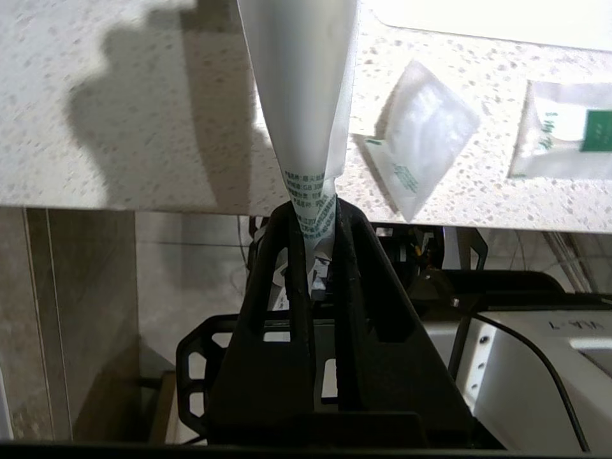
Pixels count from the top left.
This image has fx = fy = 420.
The real-world distance between the spot at pixel (247,173) and the spot at pixel (590,20) is approximately 242 millimeters.
In camera coordinates, the spot at pixel (247,173) has a depth of 276 millimeters.
Along the camera's viewing axis, the spot at pixel (41,373) is 581 millimeters out.
